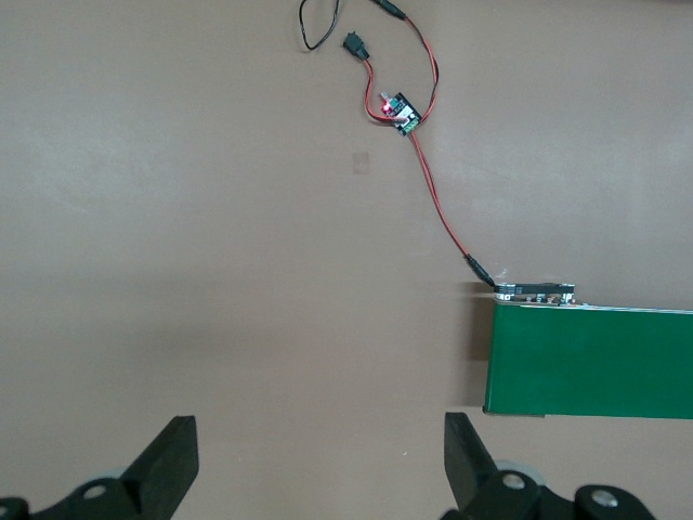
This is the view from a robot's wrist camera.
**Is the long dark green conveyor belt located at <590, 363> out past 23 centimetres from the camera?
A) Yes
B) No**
A) Yes

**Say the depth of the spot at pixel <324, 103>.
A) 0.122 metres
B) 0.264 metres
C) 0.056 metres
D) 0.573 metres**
D) 0.573 metres

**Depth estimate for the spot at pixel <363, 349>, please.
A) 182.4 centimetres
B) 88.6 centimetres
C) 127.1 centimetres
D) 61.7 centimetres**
D) 61.7 centimetres

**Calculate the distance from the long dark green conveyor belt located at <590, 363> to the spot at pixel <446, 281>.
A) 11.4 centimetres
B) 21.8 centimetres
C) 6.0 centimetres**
B) 21.8 centimetres

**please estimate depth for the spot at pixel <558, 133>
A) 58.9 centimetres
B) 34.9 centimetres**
A) 58.9 centimetres

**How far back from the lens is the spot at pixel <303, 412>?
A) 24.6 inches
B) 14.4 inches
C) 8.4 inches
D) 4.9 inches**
A) 24.6 inches

